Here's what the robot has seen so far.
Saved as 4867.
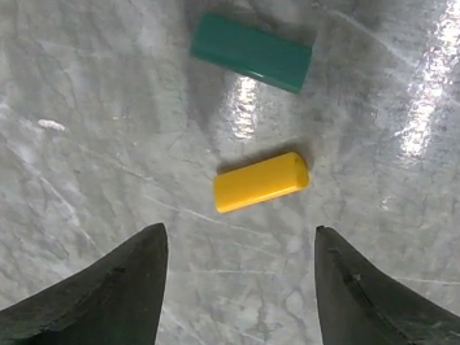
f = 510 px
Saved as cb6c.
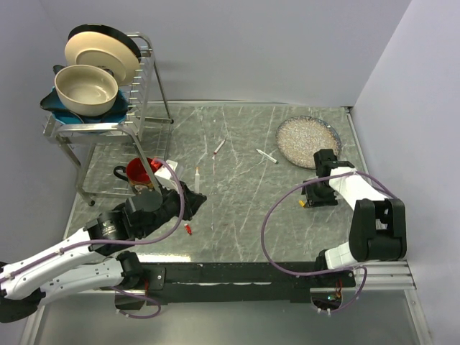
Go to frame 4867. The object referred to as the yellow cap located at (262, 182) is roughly 32 millimeters long.
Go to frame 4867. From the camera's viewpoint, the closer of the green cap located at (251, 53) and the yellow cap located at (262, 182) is the green cap.
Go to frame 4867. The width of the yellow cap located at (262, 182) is 13 millimeters.
